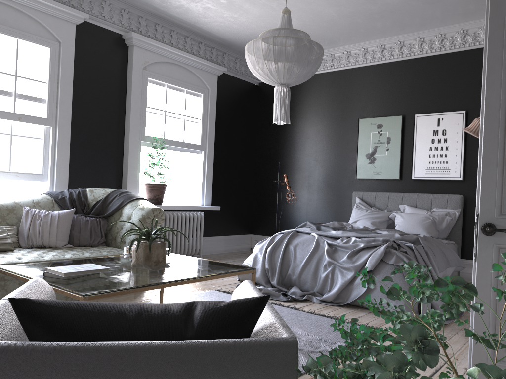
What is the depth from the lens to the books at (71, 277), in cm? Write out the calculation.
Edge pixels: (43, 275), (99, 276)
True size across the line of sight: about 35.2 cm
Size in the image = sqrt((99 - 43)^2 + (276 - 275)^2) = 56 px
Focal length: about 440 px
Depth = focal length * true size / size in the image = 440 * 35.2 / 56 = 276.6 cm
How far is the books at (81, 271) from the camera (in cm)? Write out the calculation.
Edge pixels: (49, 272), (108, 267)
True size across the line of sight: about 36.5 cm
Size in the image = sqrt((108 - 49)^2 + (272 - 267)^2) = 59 px
Depth = focal length * true size / size in the image = 440 * 36.5 / 59 = 272.2 cm
